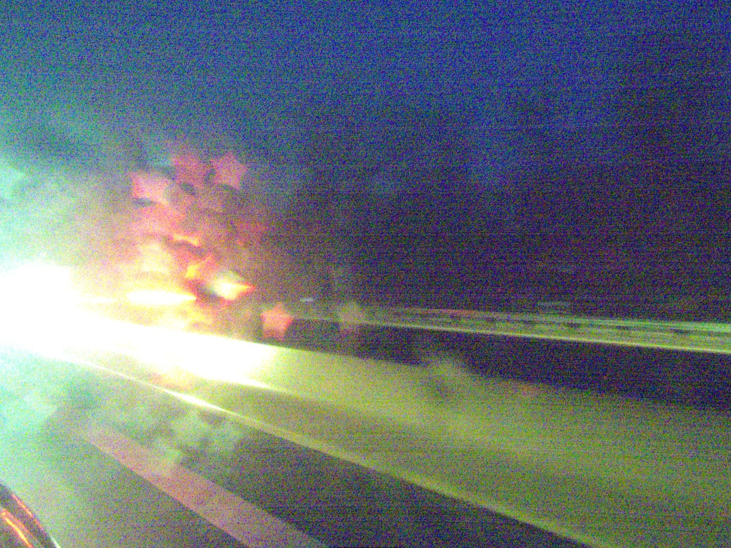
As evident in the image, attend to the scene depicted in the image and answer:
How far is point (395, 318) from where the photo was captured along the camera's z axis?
585cm

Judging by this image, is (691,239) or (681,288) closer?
(691,239)

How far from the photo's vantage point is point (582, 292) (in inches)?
1546

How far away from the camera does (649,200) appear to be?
20348mm

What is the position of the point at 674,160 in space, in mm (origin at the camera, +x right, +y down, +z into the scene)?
(15859, -5676, 23329)

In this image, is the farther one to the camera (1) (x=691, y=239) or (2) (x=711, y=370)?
(1) (x=691, y=239)

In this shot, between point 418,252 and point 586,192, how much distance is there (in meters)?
13.8

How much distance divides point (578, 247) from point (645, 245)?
49.9 ft

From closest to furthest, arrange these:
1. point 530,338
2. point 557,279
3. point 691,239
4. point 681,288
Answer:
1. point 530,338
2. point 691,239
3. point 681,288
4. point 557,279

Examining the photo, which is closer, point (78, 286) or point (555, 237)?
point (555, 237)

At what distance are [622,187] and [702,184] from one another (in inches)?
188

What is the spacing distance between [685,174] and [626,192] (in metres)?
3.26

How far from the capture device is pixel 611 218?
25.9 metres

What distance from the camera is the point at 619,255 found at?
26.0 m

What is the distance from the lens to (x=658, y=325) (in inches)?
714

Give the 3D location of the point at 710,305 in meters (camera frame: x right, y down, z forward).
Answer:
(24.75, 2.20, 32.56)

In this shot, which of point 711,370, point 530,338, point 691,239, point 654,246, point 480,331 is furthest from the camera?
point 654,246

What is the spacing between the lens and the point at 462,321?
5.18 m

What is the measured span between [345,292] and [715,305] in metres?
37.5

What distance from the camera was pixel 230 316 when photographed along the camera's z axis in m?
8.12

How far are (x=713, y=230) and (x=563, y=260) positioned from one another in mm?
16007

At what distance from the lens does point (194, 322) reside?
311 inches

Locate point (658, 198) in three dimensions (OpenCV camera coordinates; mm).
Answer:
(12973, -3251, 20124)
